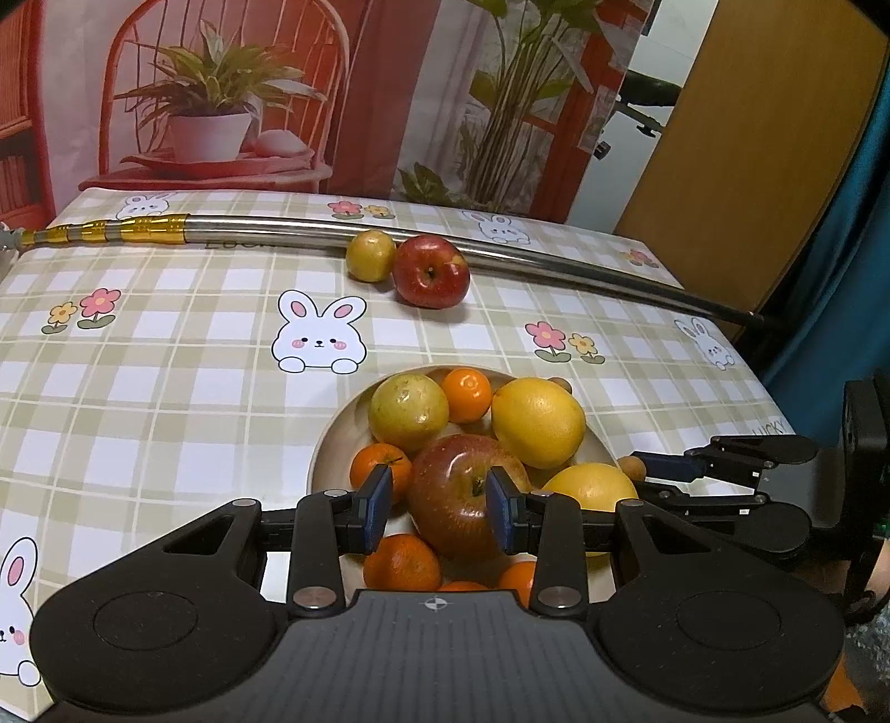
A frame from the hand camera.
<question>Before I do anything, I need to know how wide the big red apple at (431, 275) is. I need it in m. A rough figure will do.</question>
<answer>0.06</answer>
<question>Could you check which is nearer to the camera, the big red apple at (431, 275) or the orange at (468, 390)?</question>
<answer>orange</answer>
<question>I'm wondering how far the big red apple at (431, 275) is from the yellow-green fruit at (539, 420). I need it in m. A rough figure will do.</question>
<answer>0.16</answer>
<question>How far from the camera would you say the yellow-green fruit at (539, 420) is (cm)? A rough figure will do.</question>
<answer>22</answer>
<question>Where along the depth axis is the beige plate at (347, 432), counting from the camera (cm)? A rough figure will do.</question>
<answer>23</answer>
